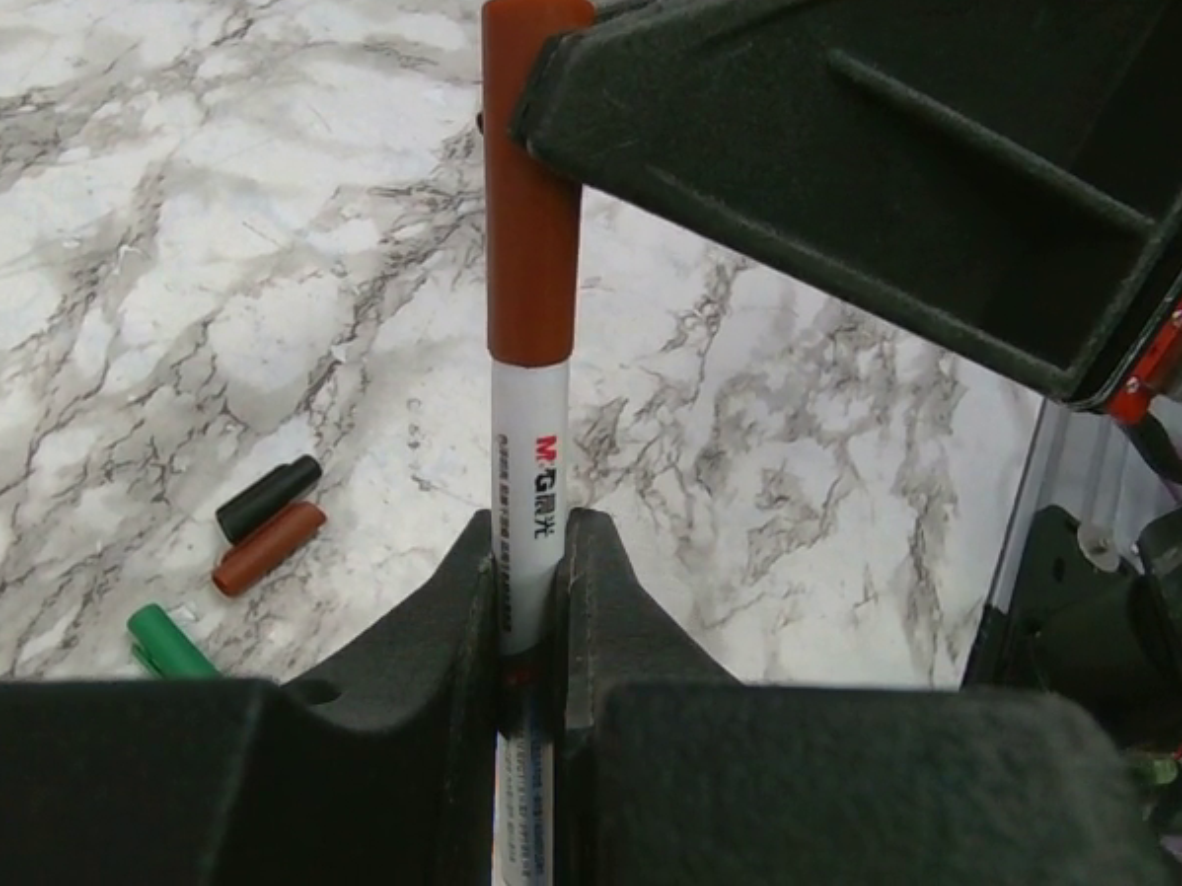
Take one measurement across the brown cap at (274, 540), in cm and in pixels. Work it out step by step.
Actual size ≈ 4.1 cm
Opposite edges: (218, 586), (316, 507)
Apparent size = √((316 − 218)² + (586 − 507)²) = 126 px
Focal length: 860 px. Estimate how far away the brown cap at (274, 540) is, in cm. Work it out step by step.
Distance from the camera = focal length × actual size ÷ apparent size = 860 × 4.1 ÷ 126 = 28.0 cm
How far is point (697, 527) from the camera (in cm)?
38.1
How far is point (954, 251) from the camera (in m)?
0.11
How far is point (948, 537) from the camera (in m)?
0.44
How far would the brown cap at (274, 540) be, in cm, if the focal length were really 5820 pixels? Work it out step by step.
Distance from the camera = focal length × actual size ÷ apparent size = 5820 × 4.1 ÷ 126 = 189.4 cm
